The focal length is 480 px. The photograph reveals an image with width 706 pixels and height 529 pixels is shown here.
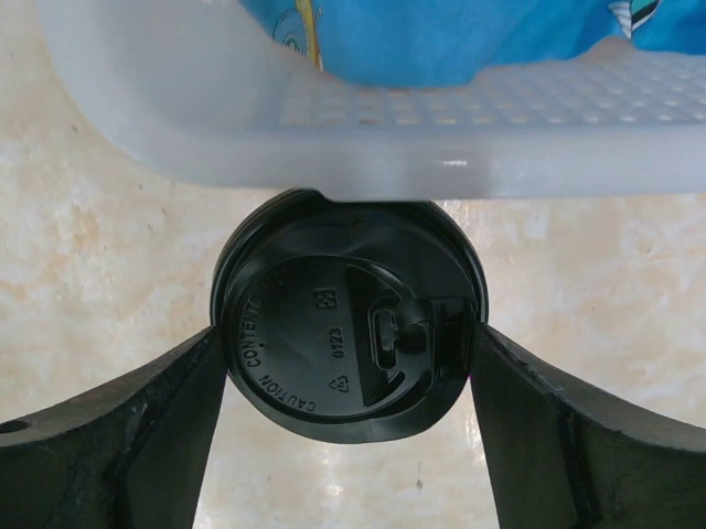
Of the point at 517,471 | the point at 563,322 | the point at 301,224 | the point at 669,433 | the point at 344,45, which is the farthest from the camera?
the point at 563,322

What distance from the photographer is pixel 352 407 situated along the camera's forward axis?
151 mm

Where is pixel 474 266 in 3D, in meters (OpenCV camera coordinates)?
(0.036, 0.001, 0.142)

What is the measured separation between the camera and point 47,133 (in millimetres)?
217

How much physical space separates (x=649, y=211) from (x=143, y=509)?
25.0 cm

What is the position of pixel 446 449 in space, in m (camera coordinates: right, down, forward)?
(0.057, 0.112, 0.286)

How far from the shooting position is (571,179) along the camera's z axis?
122 millimetres

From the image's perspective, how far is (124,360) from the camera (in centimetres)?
26.0

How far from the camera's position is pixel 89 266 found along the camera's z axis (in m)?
0.240

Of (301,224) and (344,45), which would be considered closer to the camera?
(301,224)

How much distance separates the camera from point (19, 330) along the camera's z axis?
0.252 m

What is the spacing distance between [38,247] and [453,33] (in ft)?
0.706

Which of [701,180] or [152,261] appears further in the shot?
[152,261]

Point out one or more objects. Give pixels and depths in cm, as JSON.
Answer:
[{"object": "white basket", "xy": [423, 143], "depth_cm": 12.0}]

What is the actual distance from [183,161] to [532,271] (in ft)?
0.616

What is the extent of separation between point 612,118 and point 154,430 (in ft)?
0.446

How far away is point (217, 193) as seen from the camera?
228 millimetres

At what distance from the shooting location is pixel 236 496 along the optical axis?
29.6cm
